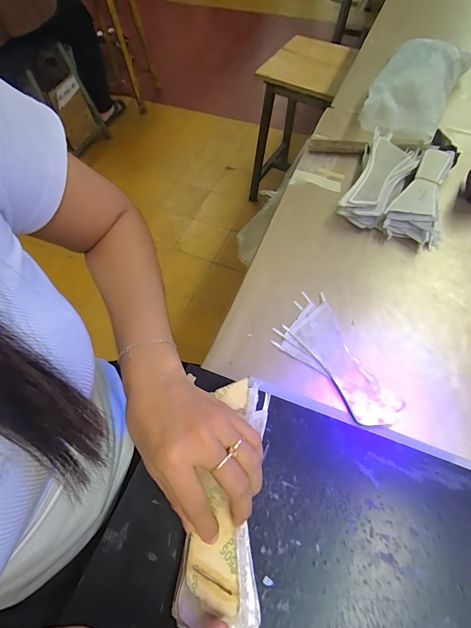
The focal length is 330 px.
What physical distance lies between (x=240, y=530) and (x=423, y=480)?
0.172m

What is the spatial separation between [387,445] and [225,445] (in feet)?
0.554

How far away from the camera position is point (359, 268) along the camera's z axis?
46.5 centimetres

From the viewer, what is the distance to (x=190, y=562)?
24.4 centimetres

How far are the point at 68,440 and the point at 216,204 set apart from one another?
57.40 inches

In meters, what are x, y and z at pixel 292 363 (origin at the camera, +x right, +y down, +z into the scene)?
(0.070, 0.061, 0.401)

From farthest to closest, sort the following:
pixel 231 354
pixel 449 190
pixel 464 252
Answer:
1. pixel 449 190
2. pixel 464 252
3. pixel 231 354

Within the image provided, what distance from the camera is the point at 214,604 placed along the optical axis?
226 mm

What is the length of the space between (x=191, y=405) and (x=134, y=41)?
2.357 metres

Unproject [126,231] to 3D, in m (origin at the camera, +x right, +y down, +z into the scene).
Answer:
(-0.111, -0.084, 0.342)

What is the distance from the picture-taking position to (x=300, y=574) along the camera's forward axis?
0.260 metres

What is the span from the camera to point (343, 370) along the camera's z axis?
0.388 metres

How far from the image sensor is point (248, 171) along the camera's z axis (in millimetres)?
1652

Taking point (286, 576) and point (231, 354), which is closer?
point (286, 576)

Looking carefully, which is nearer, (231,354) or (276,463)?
(276,463)

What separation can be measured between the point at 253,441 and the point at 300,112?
1278mm

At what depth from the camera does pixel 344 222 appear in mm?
508

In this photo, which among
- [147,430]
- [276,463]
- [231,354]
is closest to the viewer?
[147,430]

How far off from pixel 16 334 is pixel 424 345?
1.385 feet

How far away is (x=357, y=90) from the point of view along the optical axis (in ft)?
3.296

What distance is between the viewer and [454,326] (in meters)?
0.414

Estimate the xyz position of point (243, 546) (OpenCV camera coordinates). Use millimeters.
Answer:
(7, 177, 244)

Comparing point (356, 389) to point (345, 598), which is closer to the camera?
point (345, 598)
